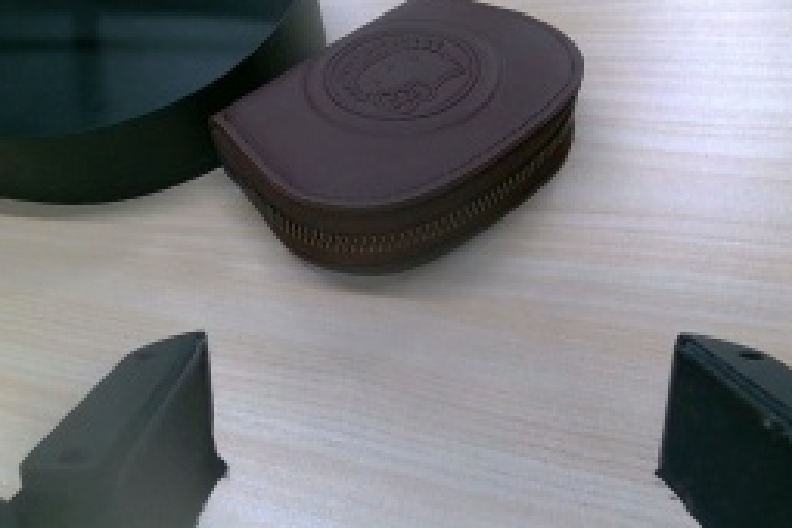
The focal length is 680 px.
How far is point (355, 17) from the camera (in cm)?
28.0
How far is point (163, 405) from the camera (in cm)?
8.0
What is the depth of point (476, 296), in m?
0.187
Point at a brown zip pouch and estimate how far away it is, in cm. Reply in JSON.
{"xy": [405, 138], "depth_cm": 18.8}
